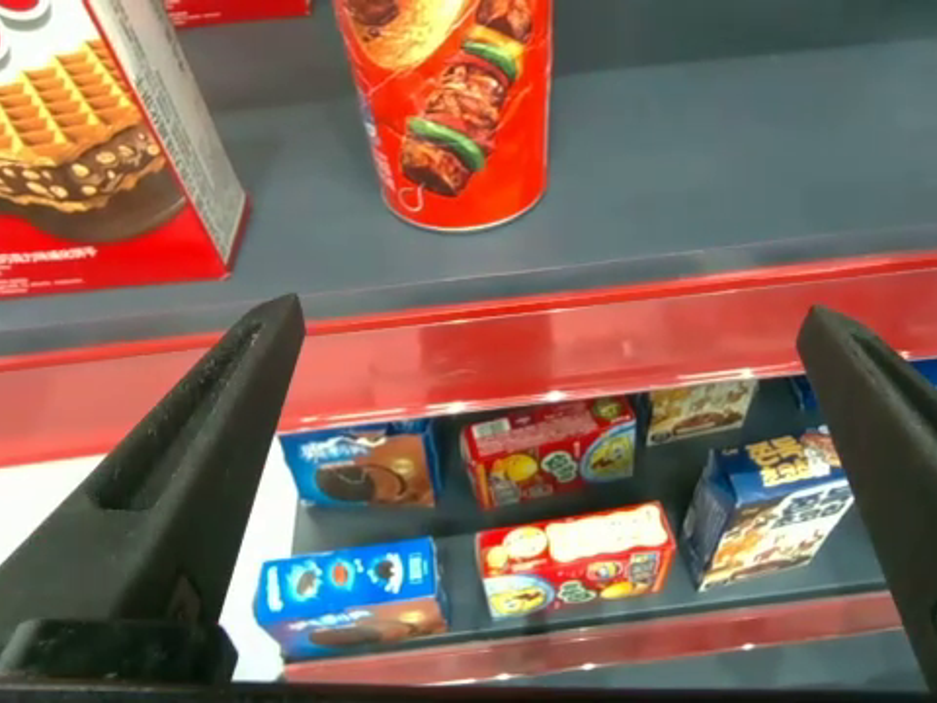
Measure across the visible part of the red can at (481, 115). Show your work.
Real span ≈ 6.0 cm
Endpoints: (364, 115), (547, 115)
Apparent span = 547 - 364 = 183 px
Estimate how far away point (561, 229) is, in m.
0.229
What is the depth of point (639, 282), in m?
0.219
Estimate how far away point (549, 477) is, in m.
0.560
